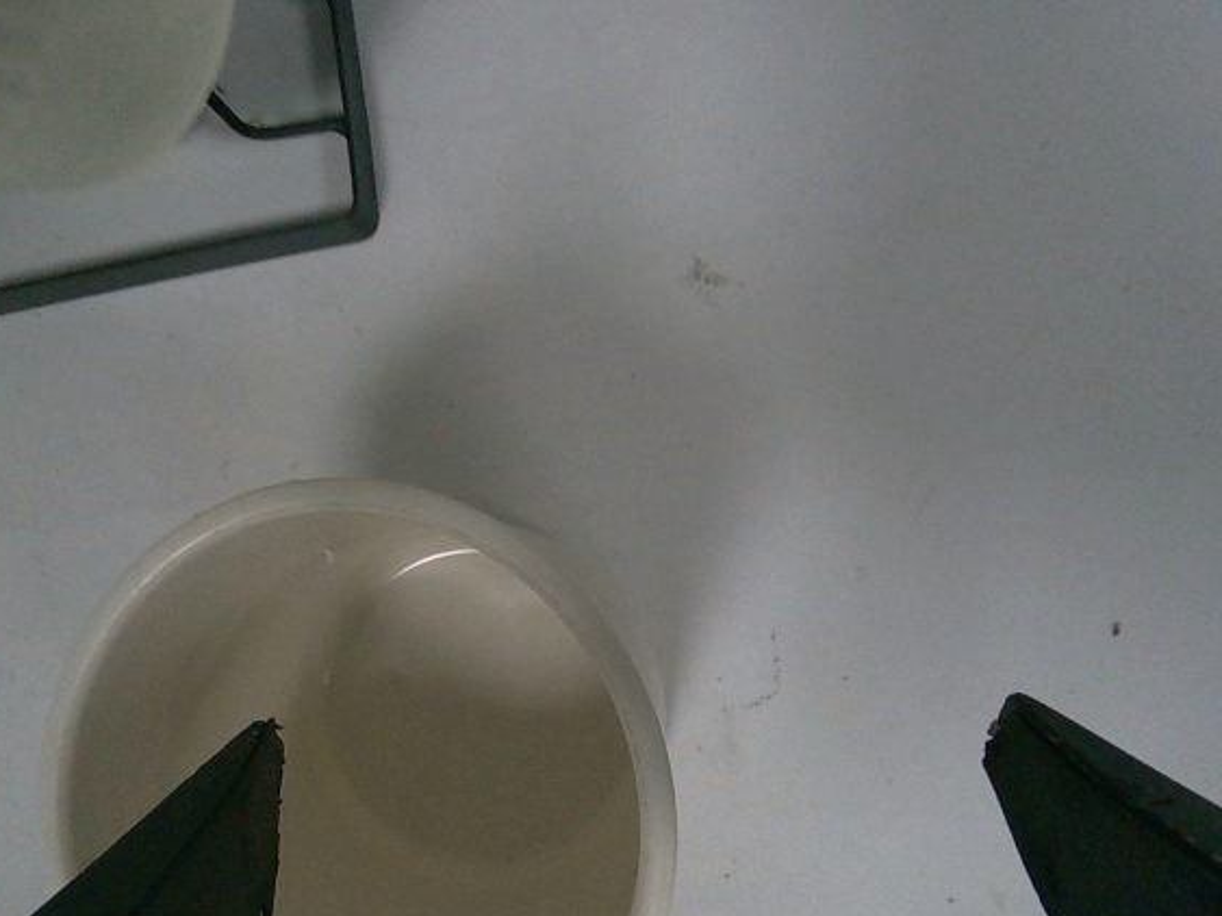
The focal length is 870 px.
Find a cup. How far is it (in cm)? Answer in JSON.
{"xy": [480, 812], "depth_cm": 20.4}
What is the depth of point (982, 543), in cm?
18.6
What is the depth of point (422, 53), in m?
0.210
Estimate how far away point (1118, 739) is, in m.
0.181
